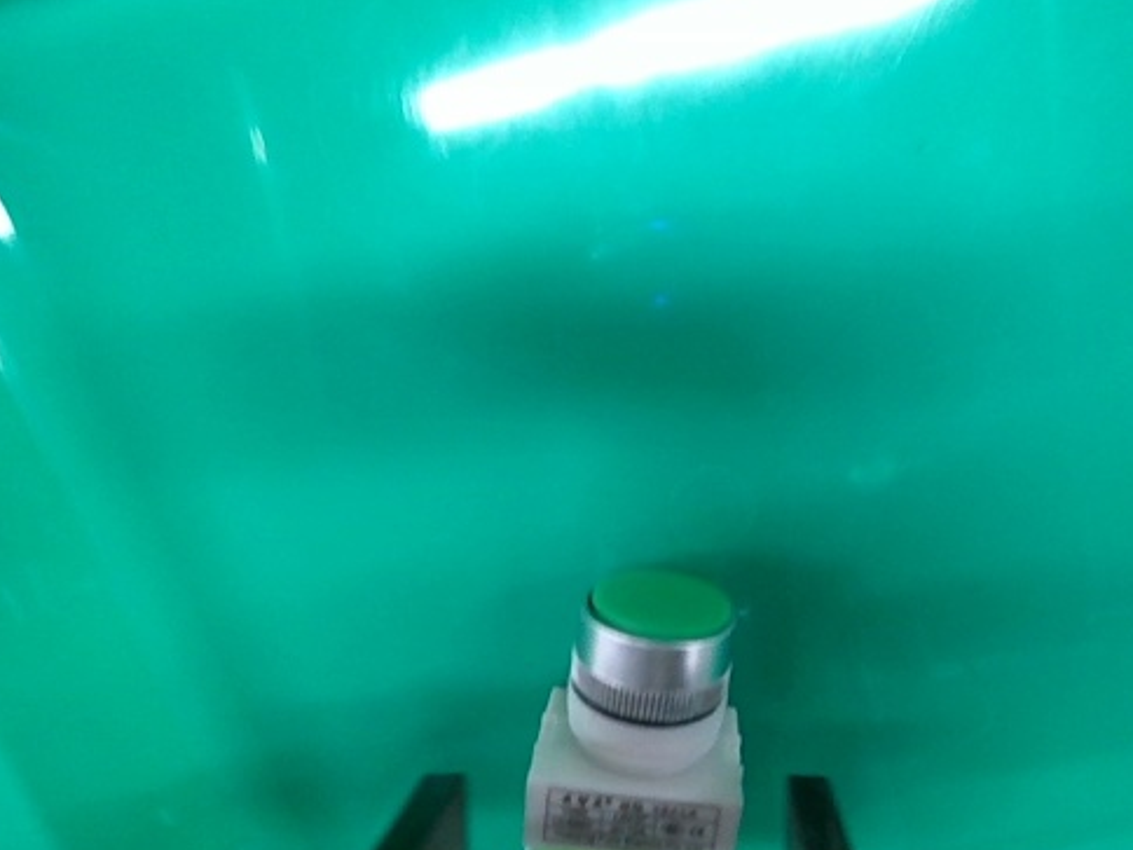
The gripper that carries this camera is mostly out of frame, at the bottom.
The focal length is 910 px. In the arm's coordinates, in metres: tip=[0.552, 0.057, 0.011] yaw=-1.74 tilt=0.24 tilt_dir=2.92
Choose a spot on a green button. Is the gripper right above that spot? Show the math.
Green button: at (654, 731)
Where the gripper would land: (624, 821)
Gap right in the picture ≈ 0.007 m
Gap up in the picture ≈ 0.026 m
Picture right, in the arm's axes = (cos(yaw), sin(yaw)) = (cos(-1.74), sin(-1.74)) = (-0.168, -0.986)
Picture up, in the arm's axes = (-sin(yaw), cos(yaw)) = (0.986, -0.168)
Move = gap right × picture right + gap up × picture up = 0.007 × (-0.168, -0.986) + 0.026 × (0.986, -0.168) = (0.024, -0.011) m
Target = tip + move = (0.552, 0.057) + (0.024, -0.011) = (0.576, 0.046) m
Length of the move = √(0.024² + (-0.011)²) = 0.026 m
Lined up (within 0.02 m)? 0.026 ≥ 0.02, so no
